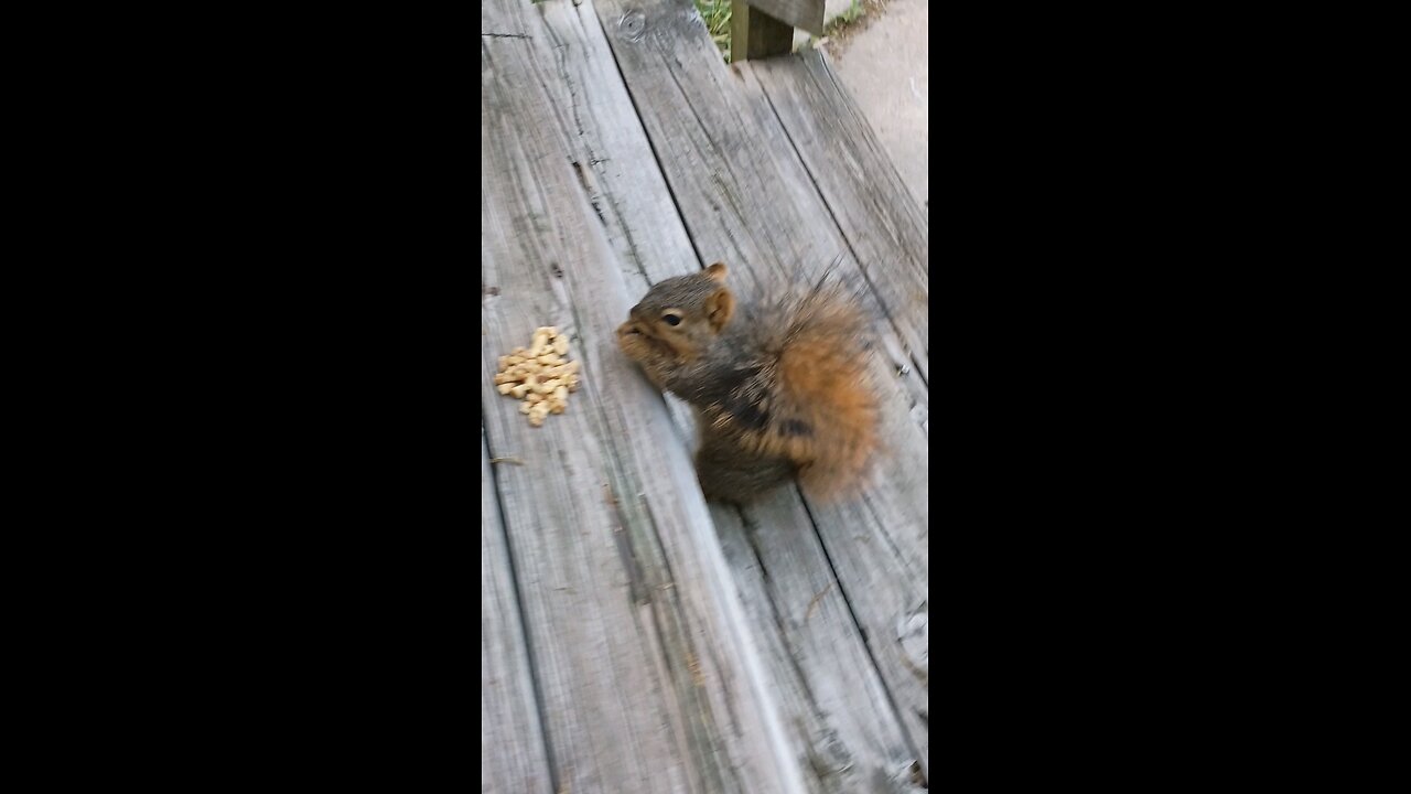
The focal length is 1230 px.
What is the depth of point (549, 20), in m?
1.224
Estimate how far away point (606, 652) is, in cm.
84.8
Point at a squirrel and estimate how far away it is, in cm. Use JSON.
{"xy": [764, 383], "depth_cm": 102.7}
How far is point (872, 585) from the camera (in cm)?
100.1
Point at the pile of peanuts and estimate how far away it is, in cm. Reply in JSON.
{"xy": [539, 375], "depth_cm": 95.6}
